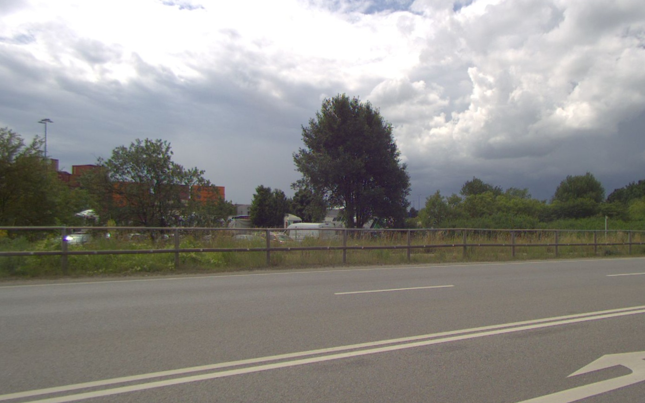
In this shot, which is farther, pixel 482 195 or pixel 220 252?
pixel 482 195

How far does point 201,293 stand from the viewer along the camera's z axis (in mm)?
8779

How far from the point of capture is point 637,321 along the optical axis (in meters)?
6.35

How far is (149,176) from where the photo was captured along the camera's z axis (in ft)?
72.5

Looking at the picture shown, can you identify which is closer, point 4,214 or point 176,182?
point 4,214

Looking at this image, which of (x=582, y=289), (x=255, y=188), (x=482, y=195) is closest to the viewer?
(x=582, y=289)

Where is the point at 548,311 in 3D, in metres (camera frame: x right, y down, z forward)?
(3.62, 1.69, 7.04)

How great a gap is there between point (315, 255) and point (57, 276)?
7.08 m

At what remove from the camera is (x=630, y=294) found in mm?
8854

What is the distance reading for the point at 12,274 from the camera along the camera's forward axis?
34.7ft

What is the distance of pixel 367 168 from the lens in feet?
134

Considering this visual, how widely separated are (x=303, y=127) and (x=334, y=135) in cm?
344

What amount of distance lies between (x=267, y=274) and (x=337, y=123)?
30812 mm

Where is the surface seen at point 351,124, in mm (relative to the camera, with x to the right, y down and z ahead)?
(2641, -6578, 40783)

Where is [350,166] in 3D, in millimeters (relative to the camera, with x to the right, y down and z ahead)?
(2441, -2885, 39069)

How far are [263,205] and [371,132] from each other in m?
31.1

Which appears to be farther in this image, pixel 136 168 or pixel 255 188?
pixel 255 188

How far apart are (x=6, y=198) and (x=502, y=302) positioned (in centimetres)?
1879

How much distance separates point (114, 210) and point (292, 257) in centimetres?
1135

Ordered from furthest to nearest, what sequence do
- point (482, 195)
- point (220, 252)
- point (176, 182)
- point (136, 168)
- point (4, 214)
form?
point (482, 195) > point (176, 182) > point (136, 168) > point (4, 214) > point (220, 252)

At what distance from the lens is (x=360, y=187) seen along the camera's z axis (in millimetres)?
39473

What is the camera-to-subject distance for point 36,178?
18.7 m

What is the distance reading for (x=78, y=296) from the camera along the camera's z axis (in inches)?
323
